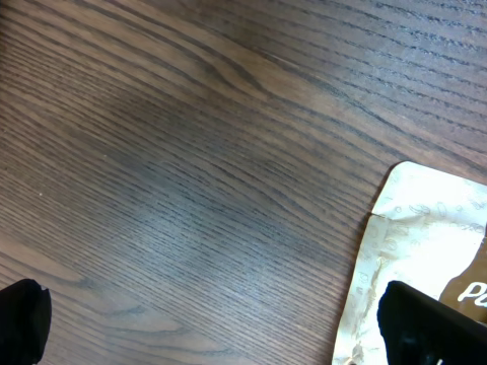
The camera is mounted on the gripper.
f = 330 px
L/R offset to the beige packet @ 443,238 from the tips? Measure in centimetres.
right by 10.9 centimetres
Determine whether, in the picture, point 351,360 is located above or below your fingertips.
below
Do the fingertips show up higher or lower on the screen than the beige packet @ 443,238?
lower
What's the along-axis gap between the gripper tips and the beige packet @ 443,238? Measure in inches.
roughly 2.0 inches
